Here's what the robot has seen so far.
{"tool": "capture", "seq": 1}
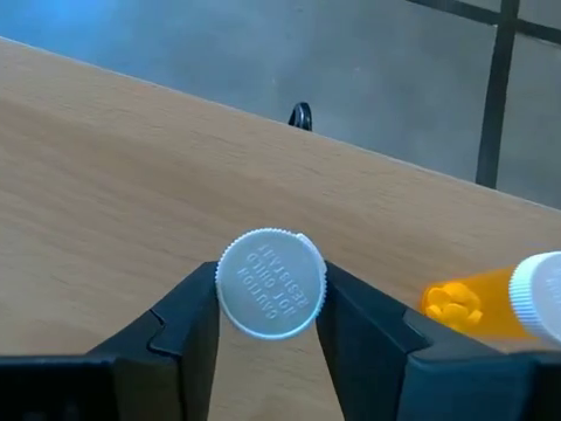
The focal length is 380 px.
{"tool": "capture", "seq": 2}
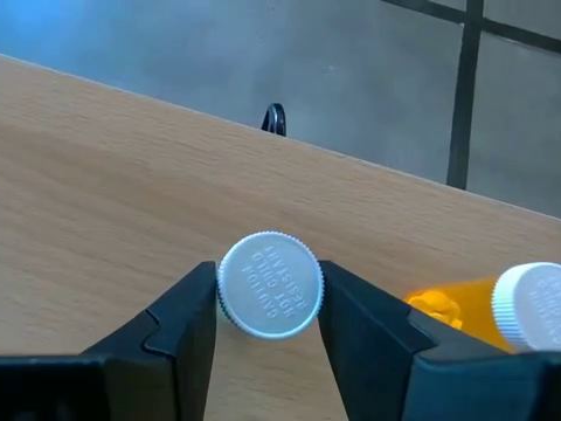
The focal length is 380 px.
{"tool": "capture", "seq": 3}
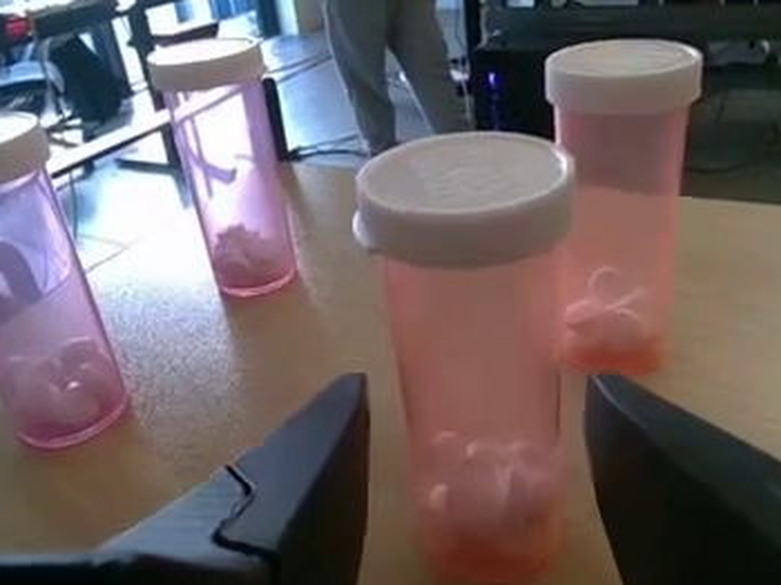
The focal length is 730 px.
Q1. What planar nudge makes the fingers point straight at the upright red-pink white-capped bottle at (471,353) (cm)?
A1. left 0.5cm and up 1.7cm

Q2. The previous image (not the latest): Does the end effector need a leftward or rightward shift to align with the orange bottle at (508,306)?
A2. right

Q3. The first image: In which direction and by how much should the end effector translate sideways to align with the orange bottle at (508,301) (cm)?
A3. right 7.0cm

